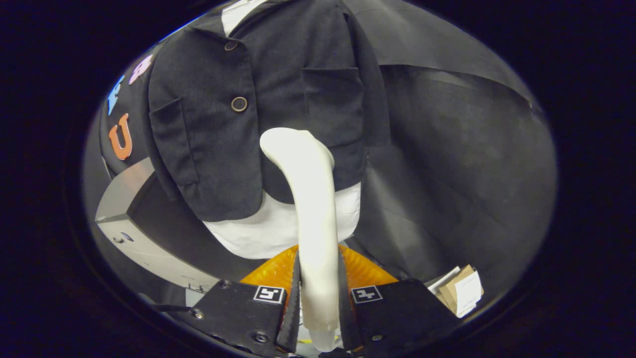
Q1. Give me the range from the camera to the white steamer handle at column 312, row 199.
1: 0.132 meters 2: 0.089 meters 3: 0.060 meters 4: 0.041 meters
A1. 1

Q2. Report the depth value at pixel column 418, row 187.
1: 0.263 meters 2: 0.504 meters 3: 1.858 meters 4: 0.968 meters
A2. 2

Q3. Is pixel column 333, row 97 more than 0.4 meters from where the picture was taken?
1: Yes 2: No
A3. 2

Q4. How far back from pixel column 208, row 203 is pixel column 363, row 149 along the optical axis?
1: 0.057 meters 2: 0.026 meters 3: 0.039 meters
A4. 1

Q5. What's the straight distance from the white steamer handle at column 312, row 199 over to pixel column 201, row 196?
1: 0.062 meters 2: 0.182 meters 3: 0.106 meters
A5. 2

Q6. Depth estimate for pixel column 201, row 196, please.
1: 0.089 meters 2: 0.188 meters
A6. 2

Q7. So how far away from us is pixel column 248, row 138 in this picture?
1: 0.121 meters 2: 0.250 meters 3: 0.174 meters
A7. 3

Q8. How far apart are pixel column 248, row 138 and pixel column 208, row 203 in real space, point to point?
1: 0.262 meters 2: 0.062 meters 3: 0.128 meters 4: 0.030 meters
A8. 3

